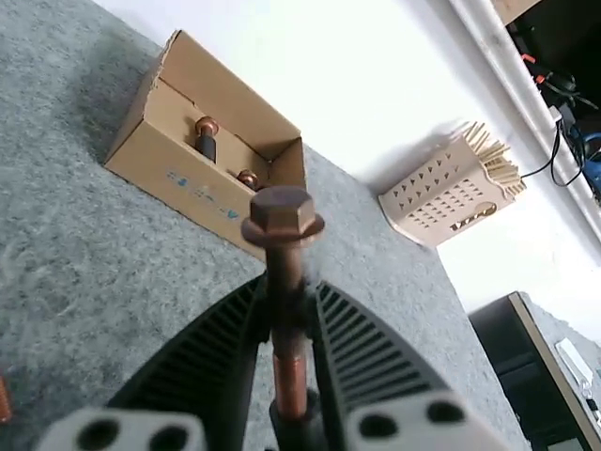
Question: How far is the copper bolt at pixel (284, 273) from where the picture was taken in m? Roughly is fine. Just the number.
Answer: 0.11

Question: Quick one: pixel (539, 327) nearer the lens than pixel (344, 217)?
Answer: no

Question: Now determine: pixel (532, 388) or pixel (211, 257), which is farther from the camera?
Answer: pixel (532, 388)

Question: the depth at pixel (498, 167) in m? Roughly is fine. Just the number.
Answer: 0.63

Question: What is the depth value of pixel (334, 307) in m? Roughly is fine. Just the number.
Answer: 0.11

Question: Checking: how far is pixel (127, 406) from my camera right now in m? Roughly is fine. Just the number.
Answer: 0.08

